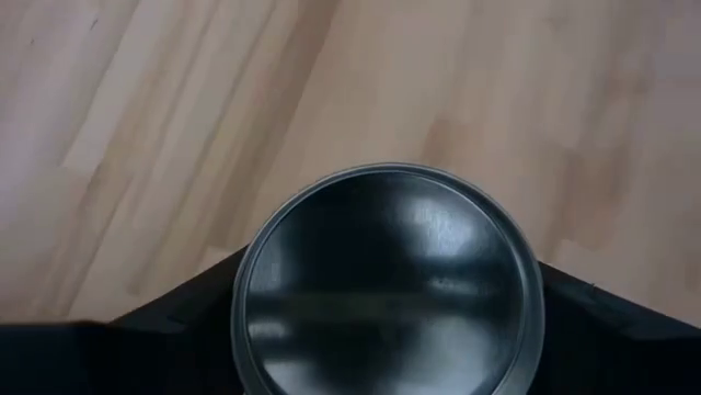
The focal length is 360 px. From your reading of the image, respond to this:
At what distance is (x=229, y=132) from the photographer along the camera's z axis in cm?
27.5

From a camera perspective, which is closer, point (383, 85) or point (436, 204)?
point (436, 204)

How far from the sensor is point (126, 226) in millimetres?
258

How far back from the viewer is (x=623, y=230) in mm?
316

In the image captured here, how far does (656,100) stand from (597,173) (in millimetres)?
101

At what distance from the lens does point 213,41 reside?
0.921ft

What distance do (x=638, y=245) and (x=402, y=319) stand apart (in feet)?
1.114

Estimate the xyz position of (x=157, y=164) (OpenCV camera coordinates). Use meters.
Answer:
(-0.147, -0.028, 0.265)

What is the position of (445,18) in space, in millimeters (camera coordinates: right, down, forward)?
(82, -161, 312)

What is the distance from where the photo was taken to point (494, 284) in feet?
0.269

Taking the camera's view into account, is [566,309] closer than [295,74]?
Yes

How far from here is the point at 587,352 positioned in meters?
0.066

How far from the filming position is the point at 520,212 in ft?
0.994

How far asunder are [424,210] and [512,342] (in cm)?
3.6

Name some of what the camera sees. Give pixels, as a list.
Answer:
- can [389,288]

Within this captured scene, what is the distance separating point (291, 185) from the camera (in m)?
0.278

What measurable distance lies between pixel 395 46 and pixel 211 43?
0.151 m

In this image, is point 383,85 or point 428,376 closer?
point 428,376
